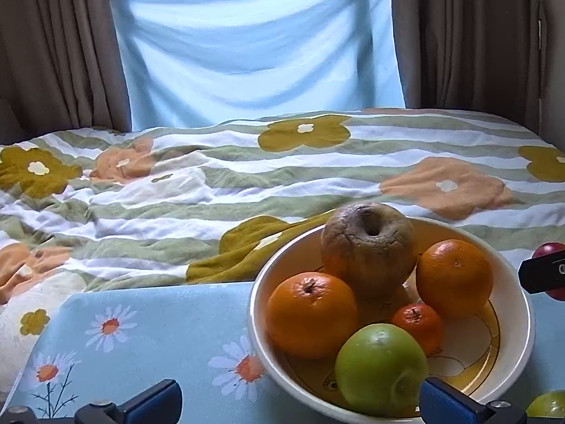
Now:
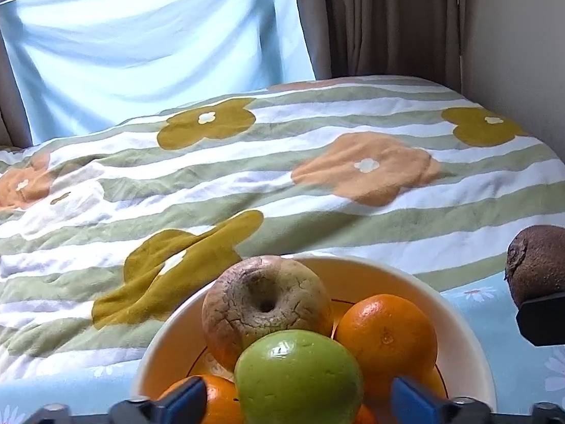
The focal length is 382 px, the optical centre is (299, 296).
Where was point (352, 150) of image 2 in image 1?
[434, 171]
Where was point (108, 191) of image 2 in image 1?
[209, 177]
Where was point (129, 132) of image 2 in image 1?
[231, 131]
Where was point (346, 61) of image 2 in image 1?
[435, 95]
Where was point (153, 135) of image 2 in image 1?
[254, 136]
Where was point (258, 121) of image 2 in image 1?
[353, 137]
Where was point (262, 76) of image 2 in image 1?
[356, 99]
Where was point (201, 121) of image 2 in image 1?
[300, 130]
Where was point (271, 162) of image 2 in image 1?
[362, 173]
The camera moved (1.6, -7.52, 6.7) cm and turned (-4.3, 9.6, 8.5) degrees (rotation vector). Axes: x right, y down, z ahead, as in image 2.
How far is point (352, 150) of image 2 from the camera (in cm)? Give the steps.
Same point in image 1: (434, 171)
Lens distortion: too large to triangulate
Depth ≈ 74.6 cm
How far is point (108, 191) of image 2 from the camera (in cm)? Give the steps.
Same point in image 1: (209, 177)
Lens distortion: too large to triangulate
Depth ≈ 75.8 cm
